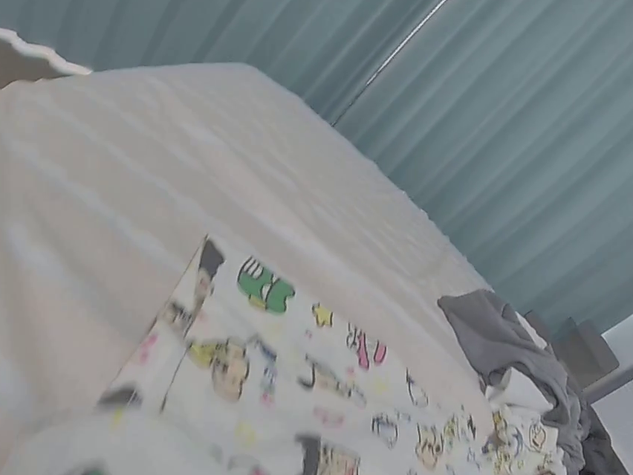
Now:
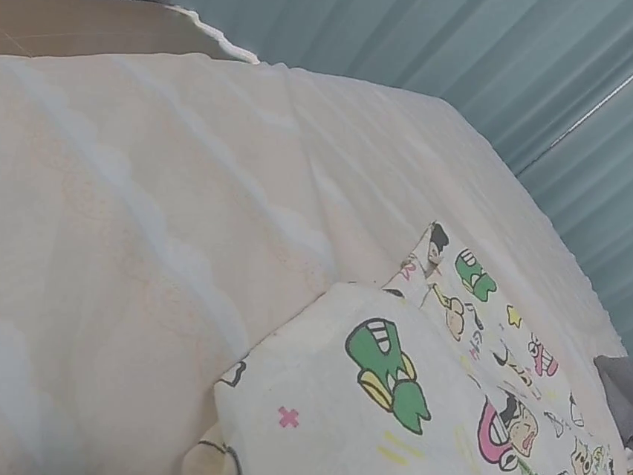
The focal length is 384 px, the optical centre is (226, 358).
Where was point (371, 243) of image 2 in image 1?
[96, 319]
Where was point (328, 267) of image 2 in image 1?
[21, 397]
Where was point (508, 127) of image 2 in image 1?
[318, 78]
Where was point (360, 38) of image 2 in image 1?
[155, 13]
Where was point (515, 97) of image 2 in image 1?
[321, 46]
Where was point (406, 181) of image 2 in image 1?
[170, 192]
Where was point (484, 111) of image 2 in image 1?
[291, 66]
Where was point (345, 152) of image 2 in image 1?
[75, 187]
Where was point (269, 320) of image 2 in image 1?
out of view
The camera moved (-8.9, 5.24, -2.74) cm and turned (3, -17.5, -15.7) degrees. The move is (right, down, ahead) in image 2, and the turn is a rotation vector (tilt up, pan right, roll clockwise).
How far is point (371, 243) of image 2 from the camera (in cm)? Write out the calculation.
In image 1: (96, 319)
Lens distortion: too large to triangulate
Estimated depth ≈ 22.2 cm
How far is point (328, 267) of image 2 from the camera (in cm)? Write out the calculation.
In image 1: (21, 397)
Lens distortion: too large to triangulate
Estimated depth ≈ 18.7 cm
